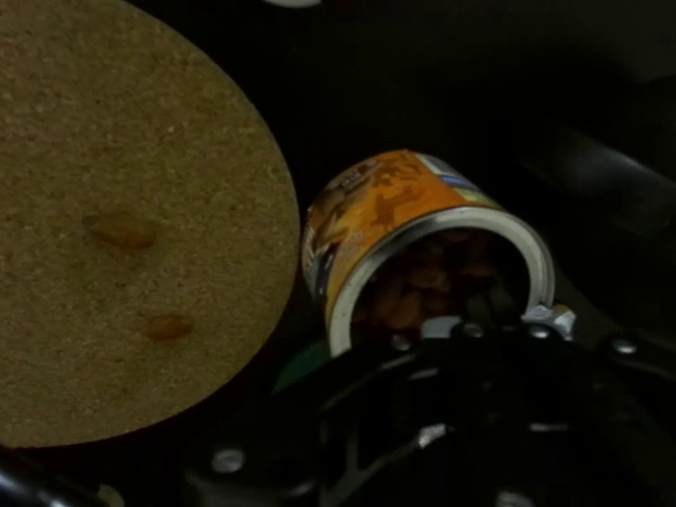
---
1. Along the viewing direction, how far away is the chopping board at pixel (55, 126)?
The camera is 17 cm from the chopping board at pixel (55, 126).
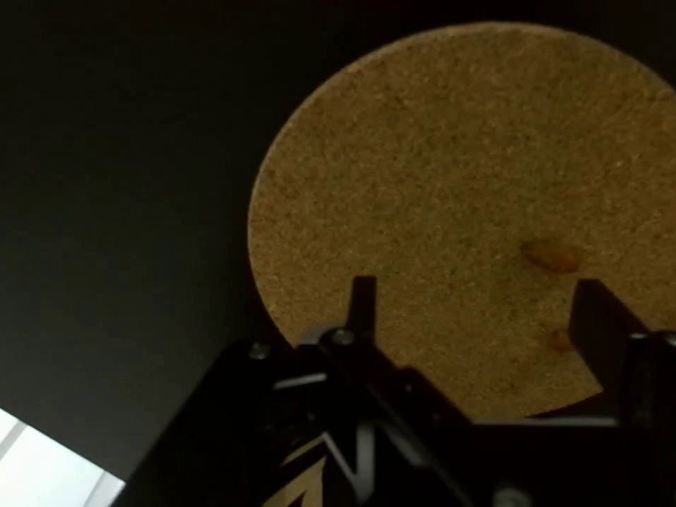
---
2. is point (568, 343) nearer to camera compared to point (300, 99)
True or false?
False.
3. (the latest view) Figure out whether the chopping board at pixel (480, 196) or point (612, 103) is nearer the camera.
Should be point (612, 103).
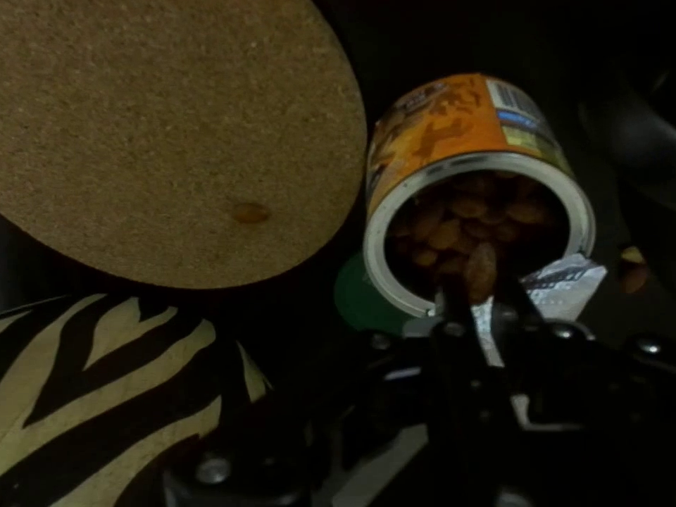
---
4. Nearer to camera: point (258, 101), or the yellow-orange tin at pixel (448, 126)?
the yellow-orange tin at pixel (448, 126)
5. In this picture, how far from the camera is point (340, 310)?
Looks like 30 cm.
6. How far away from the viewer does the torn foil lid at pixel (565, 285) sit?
Looks like 18 cm.
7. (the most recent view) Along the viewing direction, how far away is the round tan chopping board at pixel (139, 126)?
It's 22 cm away.
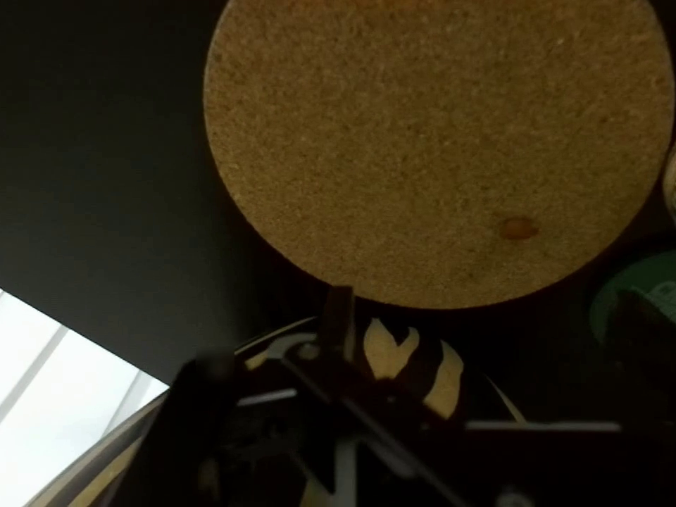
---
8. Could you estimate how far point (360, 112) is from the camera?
Estimated at 20 cm.
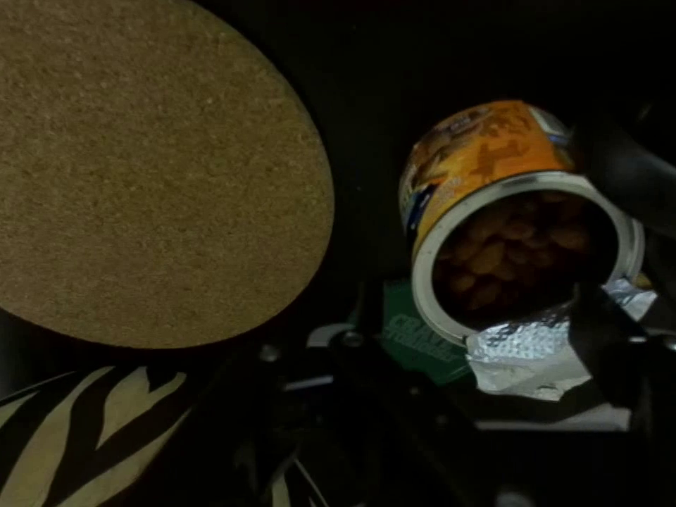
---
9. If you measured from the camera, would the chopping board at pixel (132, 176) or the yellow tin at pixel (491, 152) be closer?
The yellow tin.
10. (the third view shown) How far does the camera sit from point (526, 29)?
Somewhere near 19 cm.
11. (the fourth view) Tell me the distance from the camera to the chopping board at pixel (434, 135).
Depth: 20 cm.
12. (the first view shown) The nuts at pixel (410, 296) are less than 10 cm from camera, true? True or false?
False.
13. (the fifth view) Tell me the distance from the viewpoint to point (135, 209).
I'd estimate 23 cm.
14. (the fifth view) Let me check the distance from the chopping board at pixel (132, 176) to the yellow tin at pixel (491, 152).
Close to 14 cm.
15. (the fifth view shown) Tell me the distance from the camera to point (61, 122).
Point (61, 122) sits about 20 cm away.
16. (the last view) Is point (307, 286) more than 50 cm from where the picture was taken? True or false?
False.
